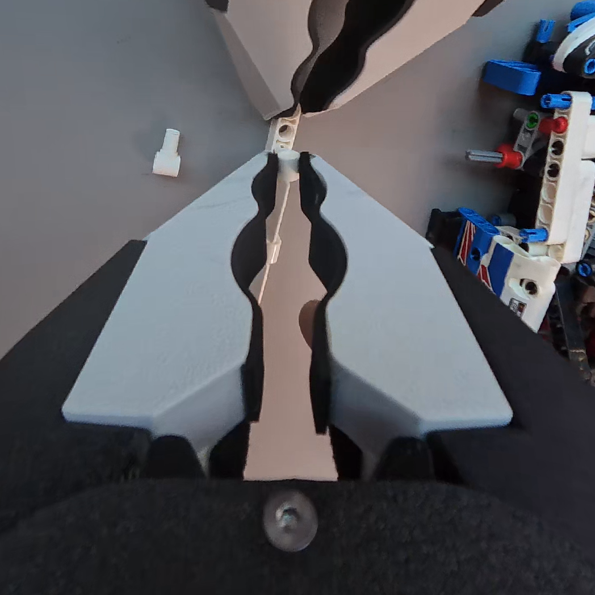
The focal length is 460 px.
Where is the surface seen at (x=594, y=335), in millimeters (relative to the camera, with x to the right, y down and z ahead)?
(120, 12, 194)

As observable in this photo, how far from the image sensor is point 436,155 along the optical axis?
18.1 centimetres

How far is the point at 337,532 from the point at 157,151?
0.131 metres

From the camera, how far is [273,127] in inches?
5.92

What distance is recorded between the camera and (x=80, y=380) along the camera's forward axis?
0.237ft

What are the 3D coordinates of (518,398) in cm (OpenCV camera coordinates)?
(3.2, 1.3, 7.1)

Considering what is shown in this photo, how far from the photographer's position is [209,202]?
10.5 centimetres

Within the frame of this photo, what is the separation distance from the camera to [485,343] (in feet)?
0.255

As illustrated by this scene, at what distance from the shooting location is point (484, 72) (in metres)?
0.162

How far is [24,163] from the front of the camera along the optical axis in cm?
14.1

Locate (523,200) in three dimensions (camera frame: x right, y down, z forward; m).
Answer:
(0.098, -0.044, 0.193)

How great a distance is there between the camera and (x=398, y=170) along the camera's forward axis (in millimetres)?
180

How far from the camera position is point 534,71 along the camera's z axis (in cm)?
14.4
